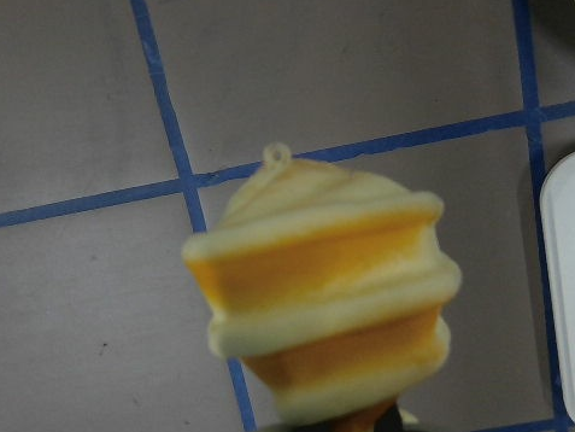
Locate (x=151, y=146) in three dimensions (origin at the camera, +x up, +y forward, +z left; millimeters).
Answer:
(48, 384, 93)

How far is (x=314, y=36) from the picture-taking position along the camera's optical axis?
1.172 feet

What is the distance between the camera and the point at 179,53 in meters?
0.365

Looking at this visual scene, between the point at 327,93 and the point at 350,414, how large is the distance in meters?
0.274

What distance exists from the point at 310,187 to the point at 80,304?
1.144ft

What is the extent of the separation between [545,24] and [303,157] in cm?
17.8

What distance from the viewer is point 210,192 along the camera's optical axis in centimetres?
39.1

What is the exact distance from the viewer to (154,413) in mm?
446

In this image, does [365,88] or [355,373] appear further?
[365,88]

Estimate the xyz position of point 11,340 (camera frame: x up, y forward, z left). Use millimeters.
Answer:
(-95, 434, 210)

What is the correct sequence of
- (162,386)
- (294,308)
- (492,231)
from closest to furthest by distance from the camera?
(294,308) < (492,231) < (162,386)

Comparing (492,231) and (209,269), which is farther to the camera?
(492,231)

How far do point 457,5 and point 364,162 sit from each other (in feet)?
0.381

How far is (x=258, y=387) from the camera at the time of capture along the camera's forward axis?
43.4cm

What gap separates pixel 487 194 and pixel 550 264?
6.8 centimetres

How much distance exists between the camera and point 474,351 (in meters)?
0.416

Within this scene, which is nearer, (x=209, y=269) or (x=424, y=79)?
(x=209, y=269)

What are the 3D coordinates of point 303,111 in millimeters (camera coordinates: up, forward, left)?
(70, 372, -11)

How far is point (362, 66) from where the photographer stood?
1.185 ft

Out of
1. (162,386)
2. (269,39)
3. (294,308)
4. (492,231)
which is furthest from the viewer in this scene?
(162,386)

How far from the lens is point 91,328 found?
427 mm

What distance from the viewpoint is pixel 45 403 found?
0.449m

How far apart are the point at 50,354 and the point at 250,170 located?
0.700ft
